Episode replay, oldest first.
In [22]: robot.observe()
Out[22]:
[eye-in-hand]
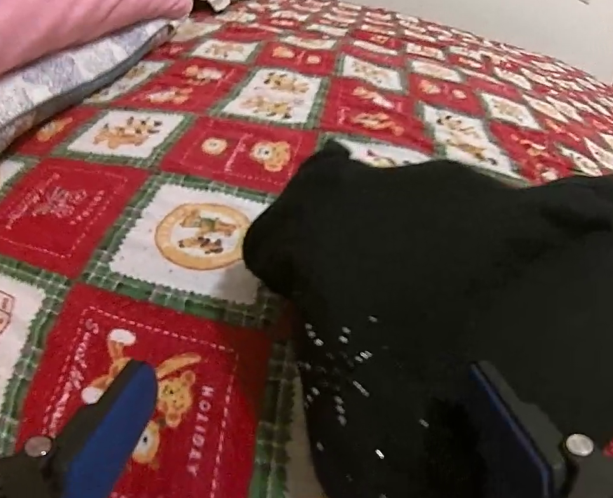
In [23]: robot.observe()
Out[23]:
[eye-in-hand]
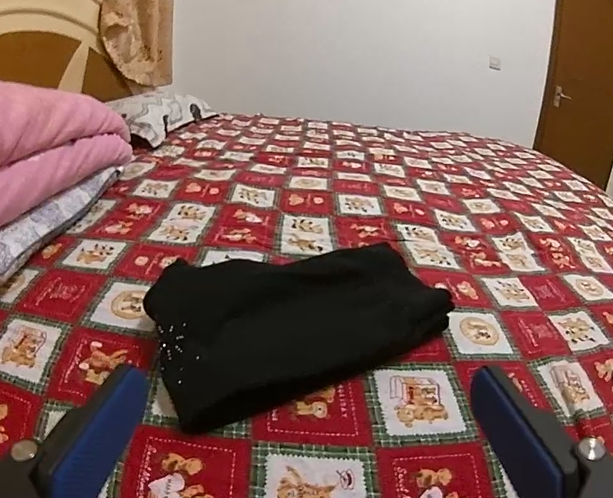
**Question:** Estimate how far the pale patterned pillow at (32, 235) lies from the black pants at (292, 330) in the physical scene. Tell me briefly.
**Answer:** About 0.376 m.

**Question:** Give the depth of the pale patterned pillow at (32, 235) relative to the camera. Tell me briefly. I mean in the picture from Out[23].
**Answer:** Maybe 0.425 m.

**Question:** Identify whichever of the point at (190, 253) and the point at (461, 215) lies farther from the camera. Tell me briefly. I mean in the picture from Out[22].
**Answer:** The point at (190, 253) is the farther one.

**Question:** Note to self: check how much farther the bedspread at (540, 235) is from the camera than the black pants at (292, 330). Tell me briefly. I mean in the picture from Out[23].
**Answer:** The bedspread at (540, 235) is farther by 0.340 m.

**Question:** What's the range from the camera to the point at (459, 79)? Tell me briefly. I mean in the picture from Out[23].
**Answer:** Roughly 2.287 m.

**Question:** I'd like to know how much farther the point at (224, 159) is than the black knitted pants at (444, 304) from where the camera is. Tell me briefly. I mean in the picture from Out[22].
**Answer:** The point at (224, 159) sits 0.117 m further back.

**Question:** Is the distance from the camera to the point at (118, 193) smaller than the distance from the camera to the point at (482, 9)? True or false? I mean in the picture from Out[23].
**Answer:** True

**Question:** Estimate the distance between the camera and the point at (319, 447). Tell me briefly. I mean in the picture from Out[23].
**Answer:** I'd estimate 0.271 m.

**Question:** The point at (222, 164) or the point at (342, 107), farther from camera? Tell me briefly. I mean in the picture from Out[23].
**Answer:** That would be the point at (342, 107).

